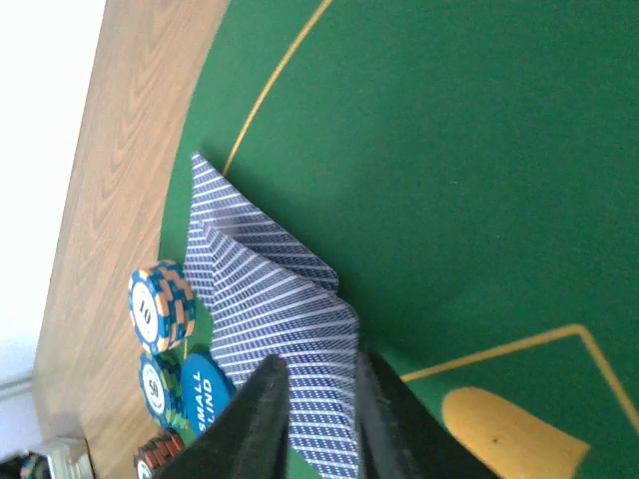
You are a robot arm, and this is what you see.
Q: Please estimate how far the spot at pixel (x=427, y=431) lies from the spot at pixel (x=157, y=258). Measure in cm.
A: about 17.5 centimeters
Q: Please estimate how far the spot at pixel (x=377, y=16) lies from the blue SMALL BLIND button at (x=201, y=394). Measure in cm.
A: about 16.4 centimeters
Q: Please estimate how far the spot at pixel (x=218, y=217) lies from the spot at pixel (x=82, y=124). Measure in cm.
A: about 19.8 centimeters
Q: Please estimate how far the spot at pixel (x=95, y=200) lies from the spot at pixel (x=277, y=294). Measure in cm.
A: about 22.0 centimeters
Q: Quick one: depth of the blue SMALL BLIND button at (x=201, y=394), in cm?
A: about 17.6 centimeters
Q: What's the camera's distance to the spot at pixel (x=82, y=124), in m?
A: about 0.276 meters
